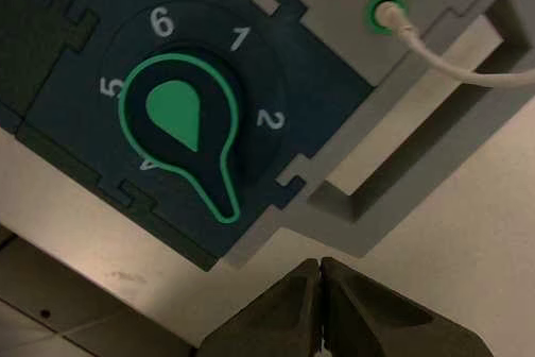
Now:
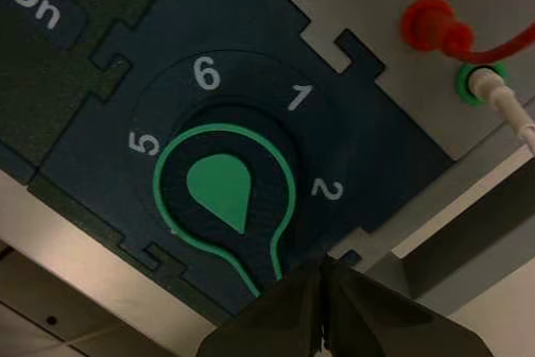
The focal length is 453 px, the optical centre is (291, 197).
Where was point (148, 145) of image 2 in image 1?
[116, 88]
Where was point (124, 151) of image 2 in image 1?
[97, 96]
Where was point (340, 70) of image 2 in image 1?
[270, 13]
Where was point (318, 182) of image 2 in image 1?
[262, 113]
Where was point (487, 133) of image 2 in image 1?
[398, 60]
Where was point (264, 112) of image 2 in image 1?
[212, 52]
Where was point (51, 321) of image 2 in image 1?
[45, 314]
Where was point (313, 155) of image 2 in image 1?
[256, 89]
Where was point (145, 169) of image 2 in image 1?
[113, 107]
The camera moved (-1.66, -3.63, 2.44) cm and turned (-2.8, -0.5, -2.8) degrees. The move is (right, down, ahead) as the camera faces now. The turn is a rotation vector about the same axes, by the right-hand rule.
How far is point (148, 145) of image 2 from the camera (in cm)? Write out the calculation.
Match in image 1: (116, 88)
Lens distortion: small
With the camera's turn undone = (116, 88) rotated by (2.8, 0.5, 2.8) degrees = (124, 56)
Shift in y = 56 - 145 = -89 px
Pixels from centre = 56 - 197 = -141 px
Depth = (focal length * move down - pixels from centre * move ahead) / shift = (453 * (-3.63) - (-141) * 2.44) / (-89) = (-1644.39 - (-344.04)) / (-89) = -1300.35 / (-89) = 14.6 cm
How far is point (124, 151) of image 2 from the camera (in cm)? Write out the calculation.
Match in image 1: (97, 96)
Lens distortion: small
With the camera's turn undone = (97, 96) rotated by (2.8, 0.5, 2.8) degrees = (105, 64)
Shift in y = 64 - 151 = -87 px
Pixels from centre = 64 - 197 = -133 px
Depth = (focal length * move down - pixels from centre * move ahead) / shift = (453 * (-3.63) - (-133) * 2.44) / (-87) = (-1644.39 - (-324.52)) / (-87) = -1319.87 / (-87) = 15.2 cm
